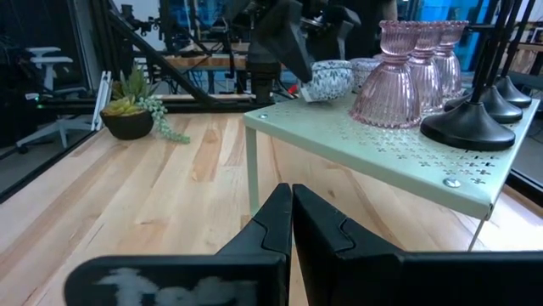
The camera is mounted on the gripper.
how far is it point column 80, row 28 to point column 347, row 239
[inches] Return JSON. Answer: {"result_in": 152.8}
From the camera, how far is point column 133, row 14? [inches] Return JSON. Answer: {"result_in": 74.8}
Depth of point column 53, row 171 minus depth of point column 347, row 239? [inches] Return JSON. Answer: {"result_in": 15.0}
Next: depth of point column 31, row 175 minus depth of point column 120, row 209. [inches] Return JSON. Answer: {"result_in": 2.9}
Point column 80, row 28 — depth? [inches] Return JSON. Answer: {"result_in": 118.6}
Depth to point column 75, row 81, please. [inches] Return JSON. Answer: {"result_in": 99.6}
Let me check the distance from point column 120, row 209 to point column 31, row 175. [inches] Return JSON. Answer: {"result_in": 7.8}
